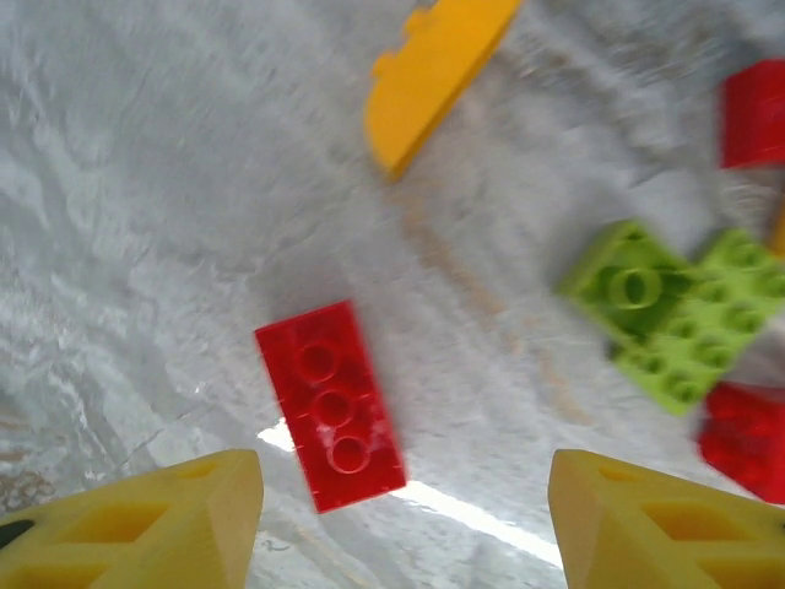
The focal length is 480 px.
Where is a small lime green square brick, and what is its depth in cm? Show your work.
Pixel: (628, 282)
Opposite edges: (587, 250), (669, 317)
Span in the image = √((669 - 587)² + (317 - 250)²) = 106 px
Actual span ≈ 3.6 cm
Depth = focal length · actual span / span in the image = 480 · 3.6 / 106 = 16.3 cm
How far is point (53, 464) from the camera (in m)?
0.18
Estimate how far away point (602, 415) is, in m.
0.18
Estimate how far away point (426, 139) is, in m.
0.17
